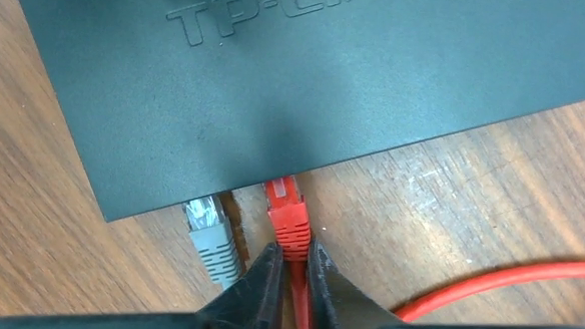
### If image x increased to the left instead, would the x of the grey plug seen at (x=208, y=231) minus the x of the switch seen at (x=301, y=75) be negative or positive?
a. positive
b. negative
a

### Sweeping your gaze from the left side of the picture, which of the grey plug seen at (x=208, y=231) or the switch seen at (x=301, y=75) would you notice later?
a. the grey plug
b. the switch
b

